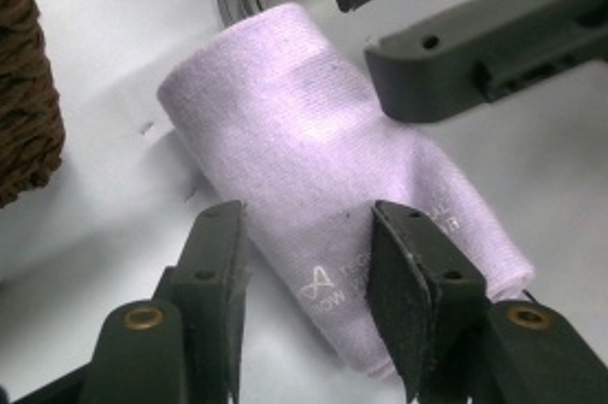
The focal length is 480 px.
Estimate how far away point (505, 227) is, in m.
0.15
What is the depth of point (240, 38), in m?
0.09
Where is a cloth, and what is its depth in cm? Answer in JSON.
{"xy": [299, 150], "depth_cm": 9.8}
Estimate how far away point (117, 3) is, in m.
0.14
